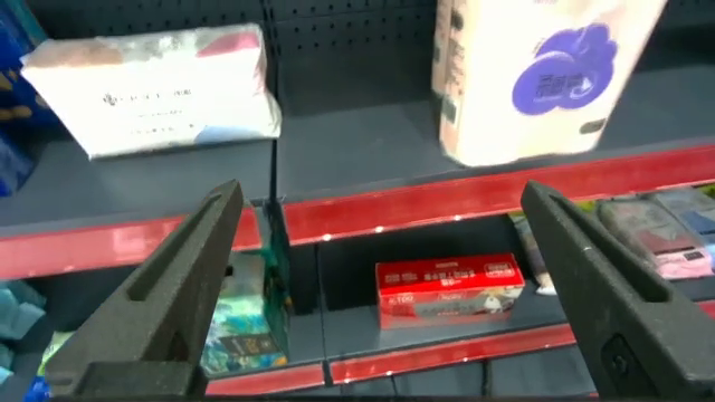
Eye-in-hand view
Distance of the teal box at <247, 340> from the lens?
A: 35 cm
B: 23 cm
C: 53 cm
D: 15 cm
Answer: C
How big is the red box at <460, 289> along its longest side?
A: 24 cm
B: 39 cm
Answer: A
